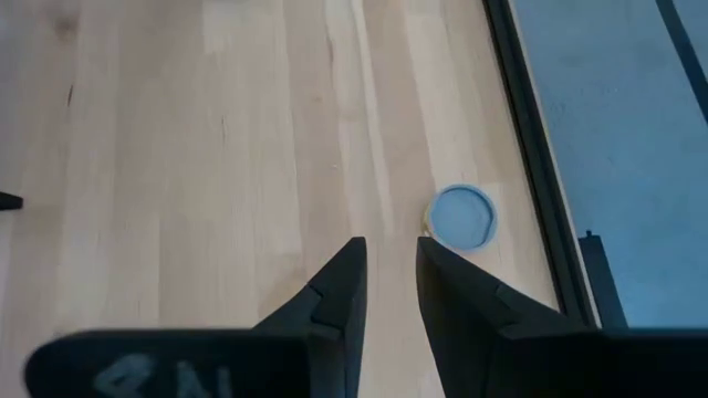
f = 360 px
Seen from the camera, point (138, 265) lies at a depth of 34.6 cm.
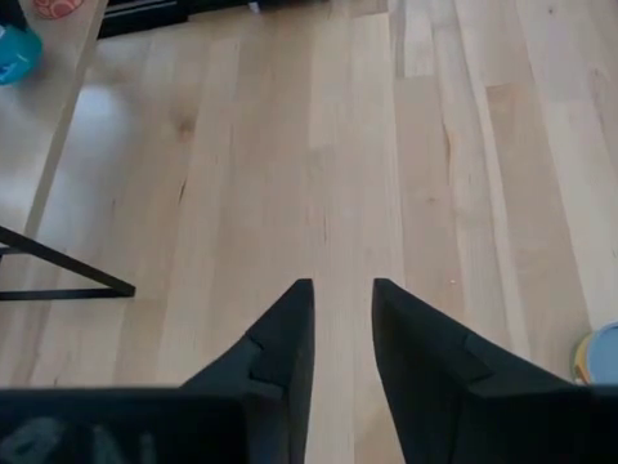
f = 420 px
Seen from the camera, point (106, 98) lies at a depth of 55.9 cm.
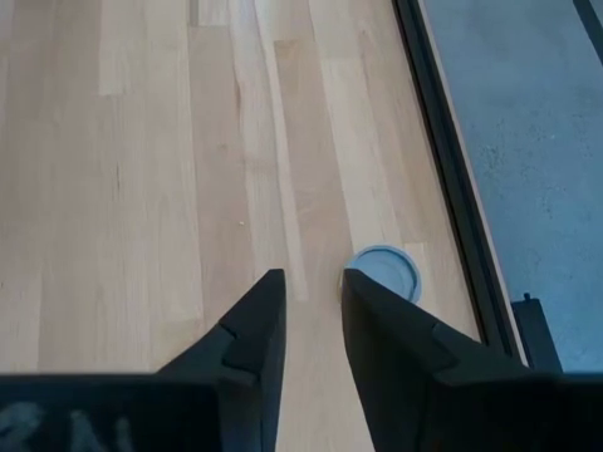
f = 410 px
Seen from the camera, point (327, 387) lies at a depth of 34.7 cm.
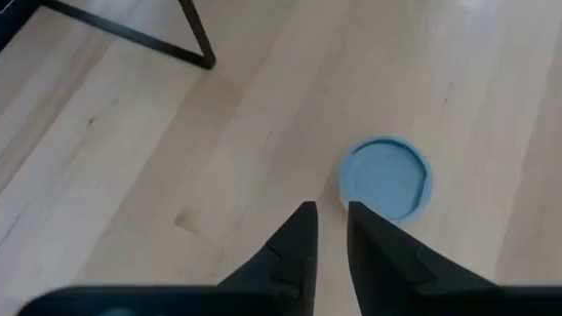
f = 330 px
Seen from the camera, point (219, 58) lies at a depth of 30.9 cm.
